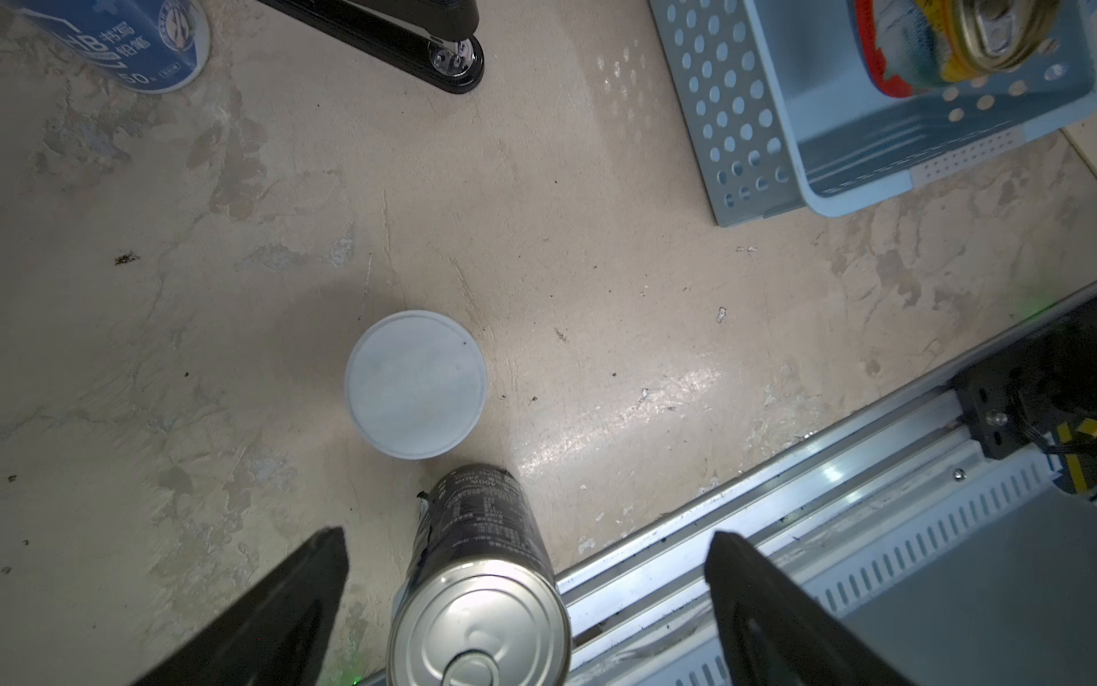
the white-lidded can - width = 64 mm
